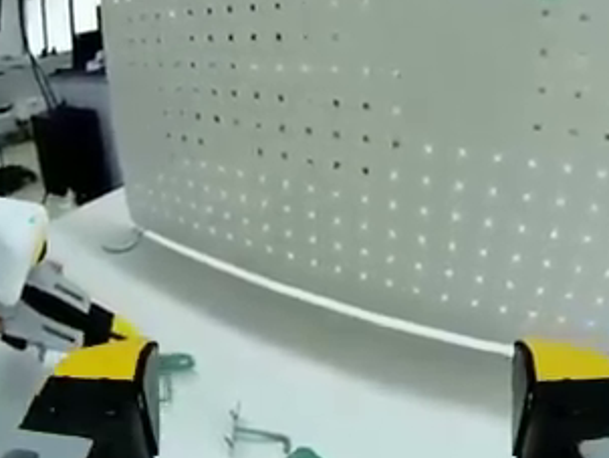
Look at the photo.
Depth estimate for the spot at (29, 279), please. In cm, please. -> 28.0
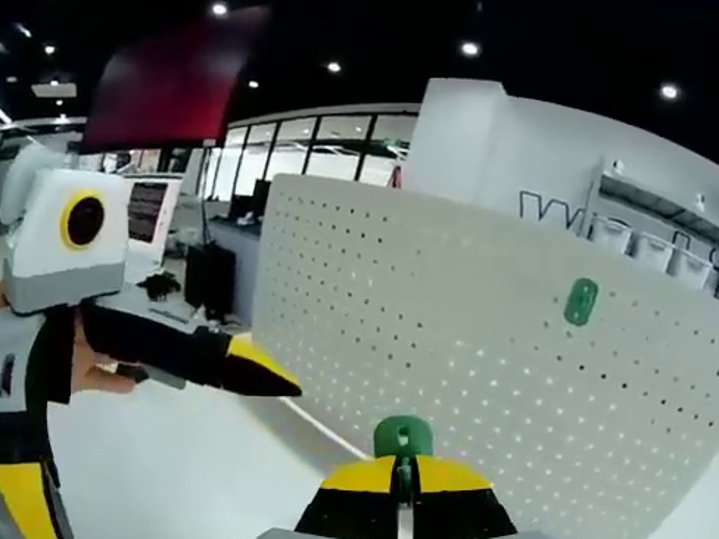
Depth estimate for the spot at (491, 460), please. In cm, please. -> 28.2
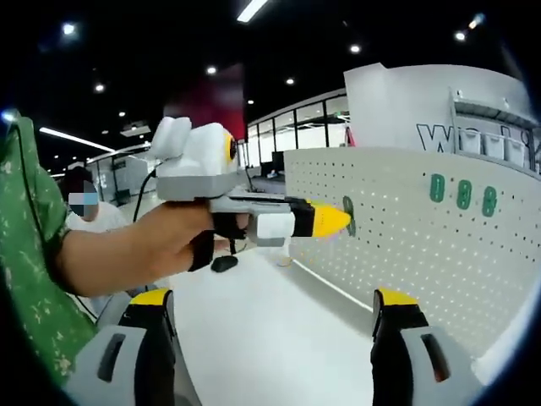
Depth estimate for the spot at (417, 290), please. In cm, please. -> 23.6
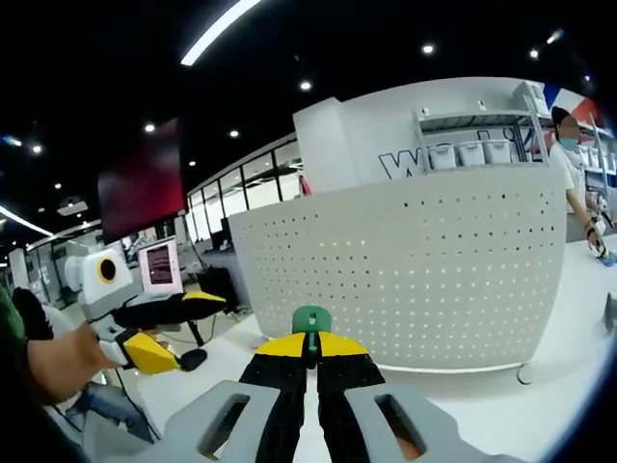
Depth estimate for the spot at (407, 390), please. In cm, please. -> 4.8
